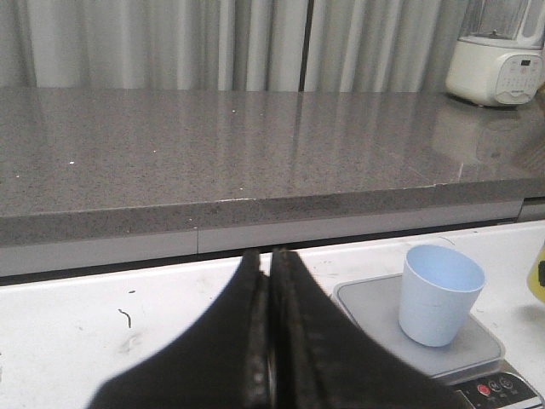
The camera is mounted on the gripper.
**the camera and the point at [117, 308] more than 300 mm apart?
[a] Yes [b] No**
[a] Yes

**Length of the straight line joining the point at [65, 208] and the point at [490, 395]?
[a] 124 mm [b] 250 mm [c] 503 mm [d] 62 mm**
[c] 503 mm

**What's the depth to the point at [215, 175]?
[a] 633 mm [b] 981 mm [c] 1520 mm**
[a] 633 mm

